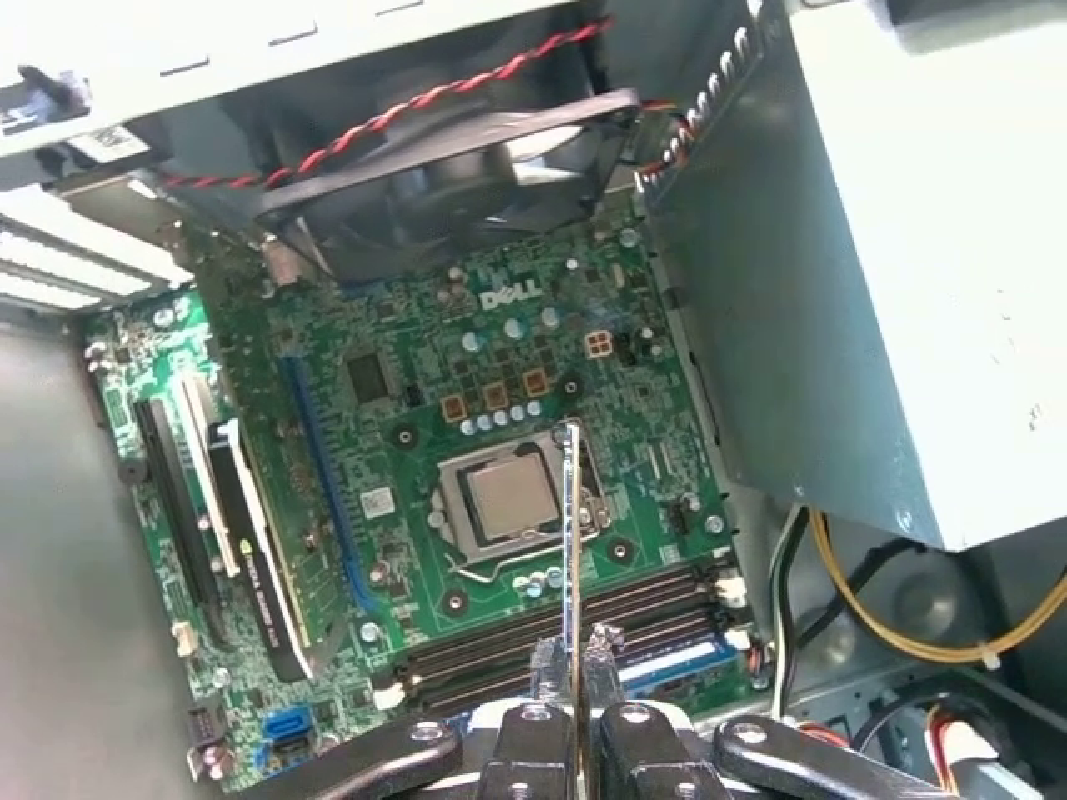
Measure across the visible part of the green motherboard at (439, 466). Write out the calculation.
Real size: about 24.7 cm
Edge pixels: (140, 517), (699, 422)
Size in pixels = sqrt((699 - 140)^2 + (517 - 422)^2) = 567 px
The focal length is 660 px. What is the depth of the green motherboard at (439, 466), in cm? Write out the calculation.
Distance from the camera = focal length * real size / size in pixels = 660 * 24.7 / 567 = 28.8 cm
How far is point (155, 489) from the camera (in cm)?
28.1
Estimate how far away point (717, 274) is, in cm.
24.4
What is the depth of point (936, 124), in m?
0.152
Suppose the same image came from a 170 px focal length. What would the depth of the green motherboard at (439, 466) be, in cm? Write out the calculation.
Distance from the camera = focal length * real size / size in pixels = 170 * 24.7 / 567 = 7.4 cm
